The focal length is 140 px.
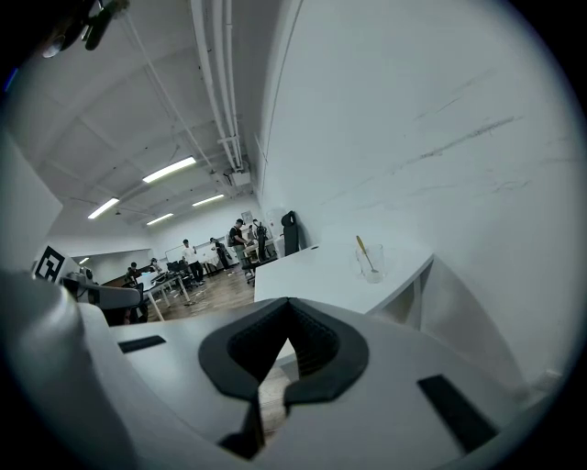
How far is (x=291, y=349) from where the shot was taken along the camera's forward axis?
0.776 ft

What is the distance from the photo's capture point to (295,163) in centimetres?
118.6

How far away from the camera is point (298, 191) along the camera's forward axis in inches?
53.89

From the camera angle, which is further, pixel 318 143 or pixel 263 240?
pixel 263 240

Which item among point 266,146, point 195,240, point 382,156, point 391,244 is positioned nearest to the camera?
point 382,156

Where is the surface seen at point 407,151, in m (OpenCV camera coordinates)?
(0.373, -0.260, 0.334)

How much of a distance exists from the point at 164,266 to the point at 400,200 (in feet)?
22.53

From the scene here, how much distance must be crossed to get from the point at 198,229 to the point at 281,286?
539.5cm

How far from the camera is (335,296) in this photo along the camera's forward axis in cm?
37.6

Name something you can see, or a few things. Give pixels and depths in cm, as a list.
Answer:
- thin spoon (363, 250): 35.5 cm

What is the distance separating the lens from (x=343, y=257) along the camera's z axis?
66.9cm

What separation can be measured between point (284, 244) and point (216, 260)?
3973 millimetres

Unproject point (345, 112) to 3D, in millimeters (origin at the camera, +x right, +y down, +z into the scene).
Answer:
(237, -536, 483)

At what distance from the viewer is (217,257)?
4.75 meters

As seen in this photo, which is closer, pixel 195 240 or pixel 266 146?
pixel 266 146

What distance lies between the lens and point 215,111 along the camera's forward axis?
4.542ft

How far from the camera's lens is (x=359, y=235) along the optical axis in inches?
29.03

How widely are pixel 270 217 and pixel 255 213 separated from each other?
10.514 feet
